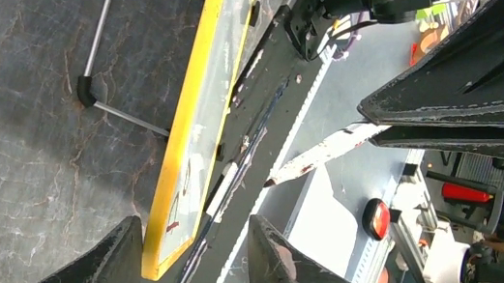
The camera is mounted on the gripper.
Query: If this image were projected onto a thin screen and watched from in front of the screen, would the marker at (347, 137) appear to the left or right of the yellow strip at (154, 268)?
Result: right
Query: Nudging the marker at (347, 137) so it sits further from the image's vertical centre line means moving it which way, left or right?
Result: right
Query: If the left half of the photo were blacked out, could you still see the yellow strip at (154, 268)?
Result: no
